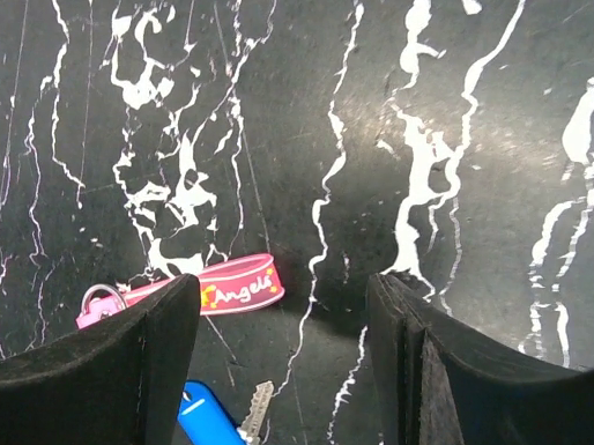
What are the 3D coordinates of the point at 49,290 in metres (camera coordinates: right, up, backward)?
(-0.122, -0.034, -0.225)

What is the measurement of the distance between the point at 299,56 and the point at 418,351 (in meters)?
0.14

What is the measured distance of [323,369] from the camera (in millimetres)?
200

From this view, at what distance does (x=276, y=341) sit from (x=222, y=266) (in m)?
0.04

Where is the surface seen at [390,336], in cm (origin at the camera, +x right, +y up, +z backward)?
(2.3, -2.9, -11.3)

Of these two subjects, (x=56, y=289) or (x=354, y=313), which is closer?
(x=354, y=313)

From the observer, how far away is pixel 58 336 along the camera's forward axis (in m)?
0.23

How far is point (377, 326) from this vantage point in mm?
132

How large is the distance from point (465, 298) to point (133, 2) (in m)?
0.19

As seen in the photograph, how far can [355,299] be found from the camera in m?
0.19

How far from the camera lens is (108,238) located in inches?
8.47

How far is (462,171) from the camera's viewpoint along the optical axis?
0.18m

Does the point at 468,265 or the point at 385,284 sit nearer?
the point at 385,284

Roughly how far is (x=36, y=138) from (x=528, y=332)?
0.775 feet

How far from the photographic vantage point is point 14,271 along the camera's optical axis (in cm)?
22.8

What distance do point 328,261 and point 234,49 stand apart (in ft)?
0.32

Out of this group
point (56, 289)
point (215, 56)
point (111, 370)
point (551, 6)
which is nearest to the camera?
point (111, 370)

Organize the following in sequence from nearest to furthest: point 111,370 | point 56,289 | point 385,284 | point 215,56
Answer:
point 111,370 → point 385,284 → point 215,56 → point 56,289

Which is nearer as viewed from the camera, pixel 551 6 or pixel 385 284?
pixel 385 284

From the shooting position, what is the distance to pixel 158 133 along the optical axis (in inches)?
8.04

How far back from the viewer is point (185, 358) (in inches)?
5.05

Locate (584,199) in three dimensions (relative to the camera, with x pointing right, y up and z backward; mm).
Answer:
(110, 9, -171)

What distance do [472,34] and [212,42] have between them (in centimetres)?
10.6
